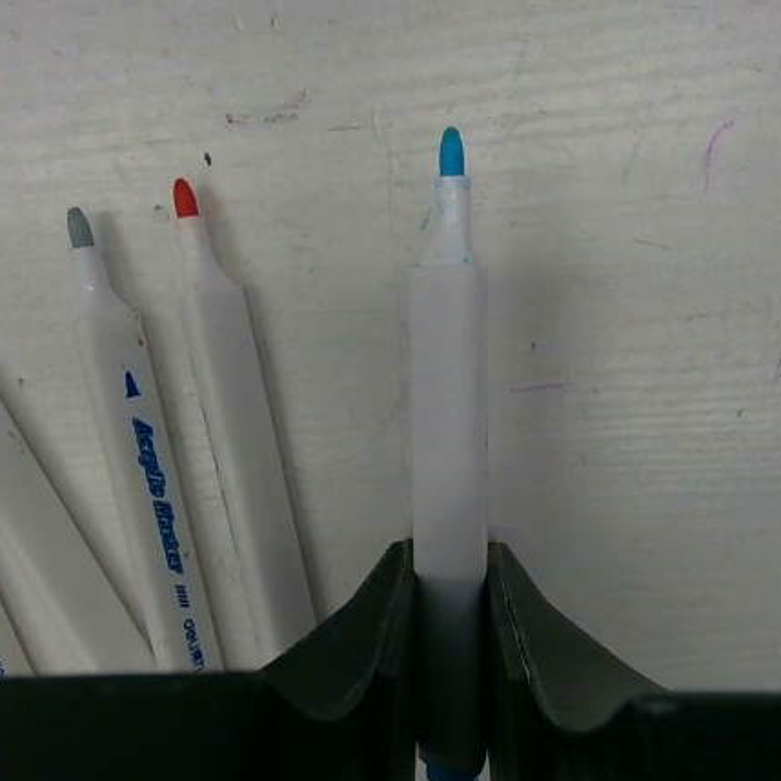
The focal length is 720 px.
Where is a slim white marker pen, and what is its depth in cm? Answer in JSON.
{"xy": [113, 354], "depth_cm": 13.9}
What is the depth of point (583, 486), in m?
0.147
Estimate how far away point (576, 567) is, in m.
0.151
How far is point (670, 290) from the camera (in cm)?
13.6
